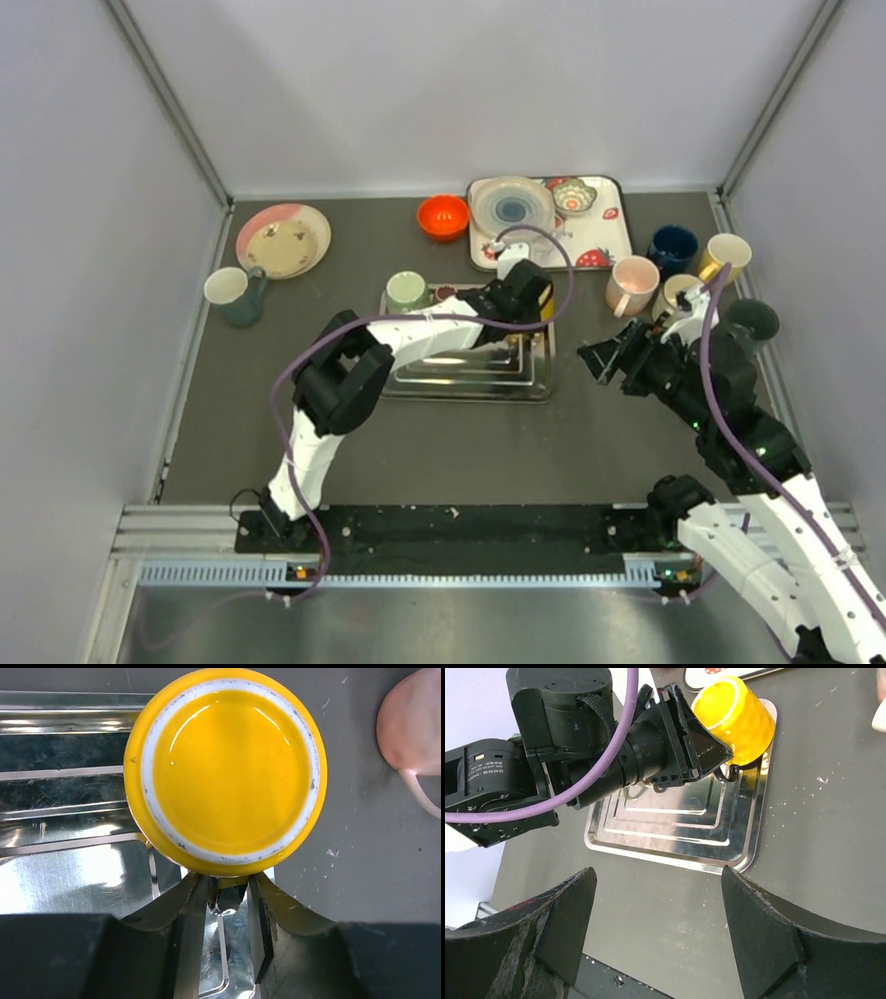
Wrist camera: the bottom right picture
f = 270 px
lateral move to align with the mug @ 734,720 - 8 centimetres right
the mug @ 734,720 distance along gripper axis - 21 centimetres
